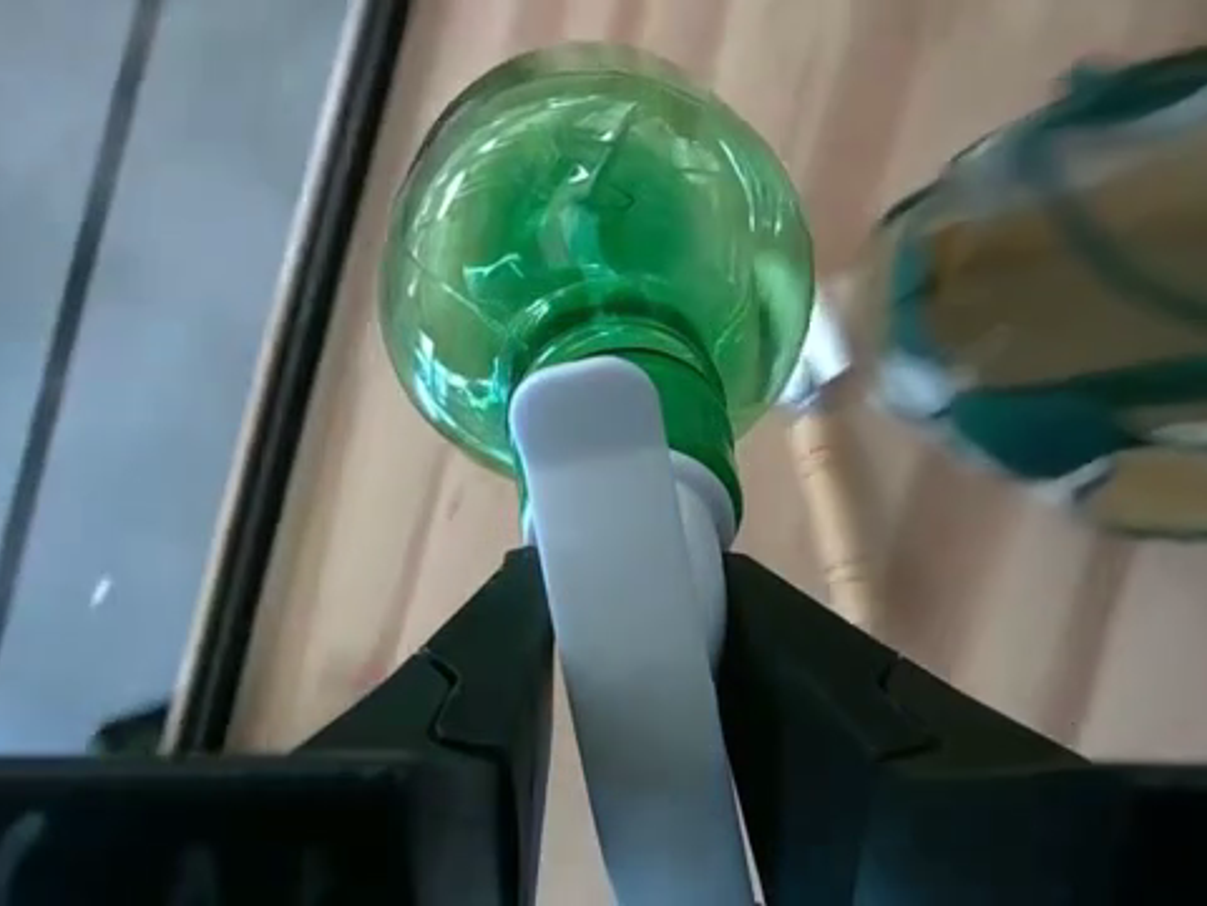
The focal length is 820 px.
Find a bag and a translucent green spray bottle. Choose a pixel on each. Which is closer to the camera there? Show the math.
Bag: pixel (1110, 293), depth ≈ 21.8 cm
Translucent green spray bottle: pixel (594, 275), depth ≈ 12.6 cm
Depths: 12.6 < 21.8
Answer: translucent green spray bottle
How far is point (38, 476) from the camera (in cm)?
195.3
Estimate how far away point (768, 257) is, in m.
0.14
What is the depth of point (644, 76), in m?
0.14
